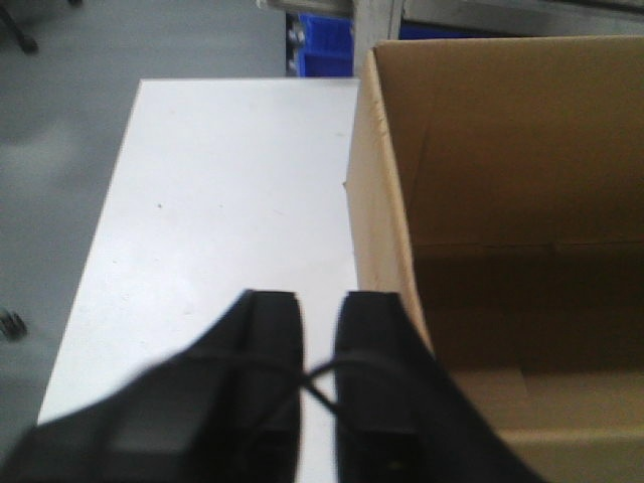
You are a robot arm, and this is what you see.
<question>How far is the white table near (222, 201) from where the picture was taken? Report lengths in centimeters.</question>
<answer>~59.9 cm</answer>
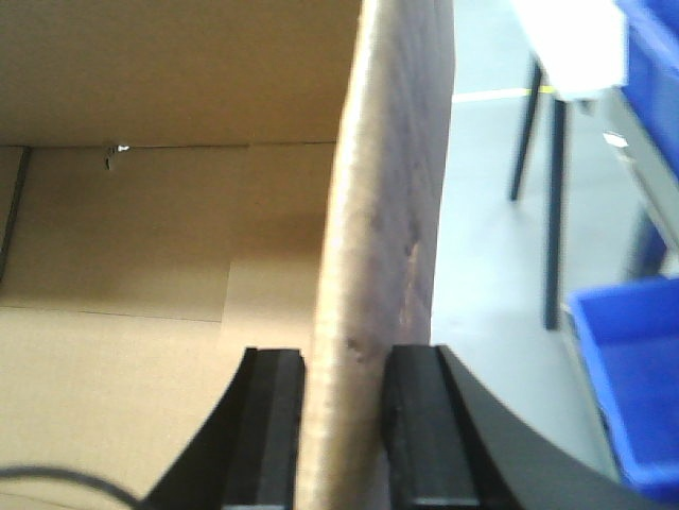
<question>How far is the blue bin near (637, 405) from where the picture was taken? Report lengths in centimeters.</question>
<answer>~93.8 cm</answer>
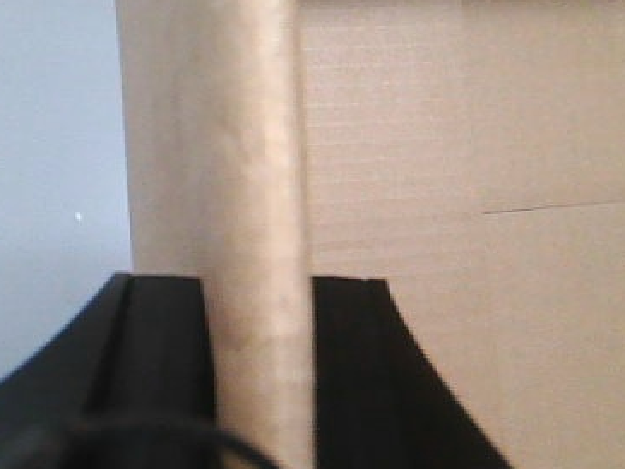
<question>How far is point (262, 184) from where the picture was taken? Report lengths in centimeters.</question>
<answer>~9.2 cm</answer>
